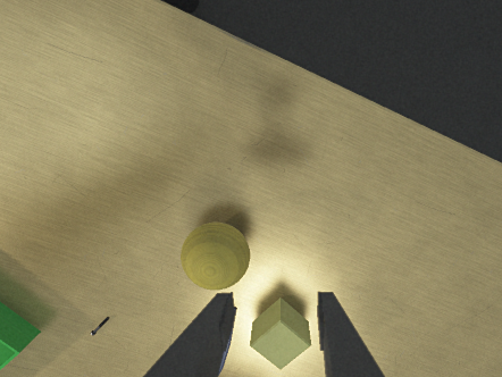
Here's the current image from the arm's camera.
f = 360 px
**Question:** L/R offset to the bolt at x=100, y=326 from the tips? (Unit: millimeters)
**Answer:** left: 184 mm

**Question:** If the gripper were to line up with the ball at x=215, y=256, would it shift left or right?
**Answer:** left

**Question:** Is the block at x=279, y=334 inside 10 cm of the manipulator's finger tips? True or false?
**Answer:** false

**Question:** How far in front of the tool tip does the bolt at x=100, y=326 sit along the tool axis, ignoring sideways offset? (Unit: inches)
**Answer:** 6 in

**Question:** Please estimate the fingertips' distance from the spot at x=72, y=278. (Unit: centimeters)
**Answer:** 27 cm

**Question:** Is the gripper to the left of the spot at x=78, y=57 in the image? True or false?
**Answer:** false

